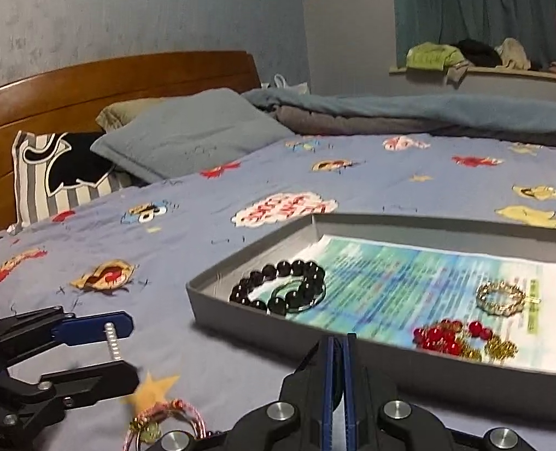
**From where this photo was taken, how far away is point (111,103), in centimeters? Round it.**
About 123cm.

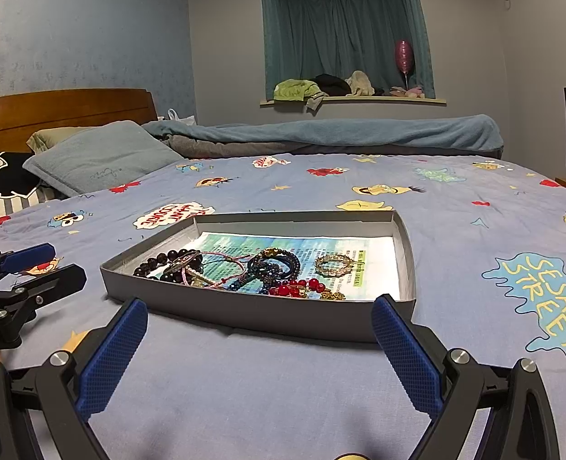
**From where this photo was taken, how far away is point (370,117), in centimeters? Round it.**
About 214cm.

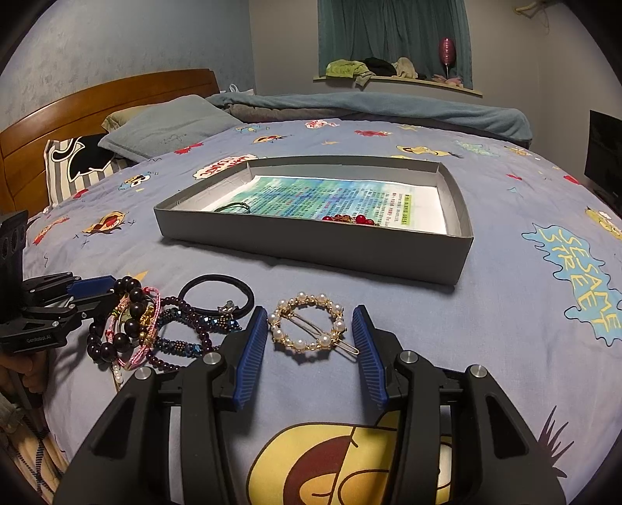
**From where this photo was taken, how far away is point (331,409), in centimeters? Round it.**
About 9cm.

